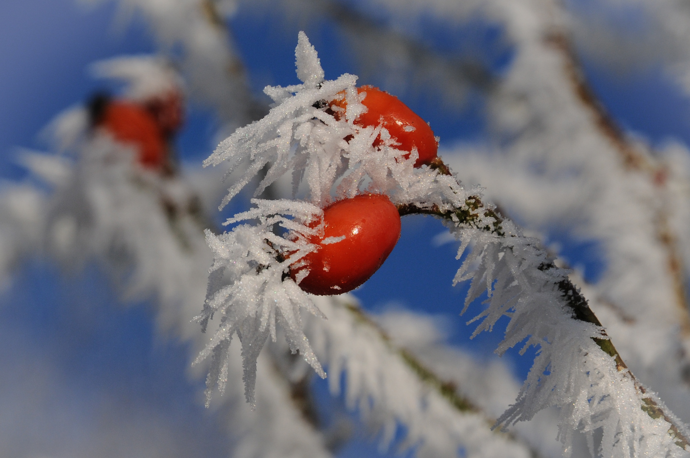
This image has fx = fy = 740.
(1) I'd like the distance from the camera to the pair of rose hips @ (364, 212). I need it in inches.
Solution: 3.4 inches
